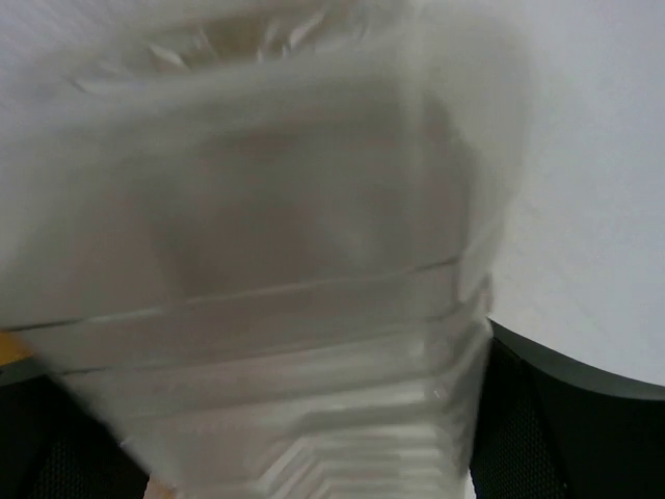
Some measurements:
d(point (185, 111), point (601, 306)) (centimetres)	18.5
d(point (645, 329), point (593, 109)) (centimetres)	13.0
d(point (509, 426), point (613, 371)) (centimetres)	17.3
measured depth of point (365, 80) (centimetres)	11.2
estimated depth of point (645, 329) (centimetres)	19.3
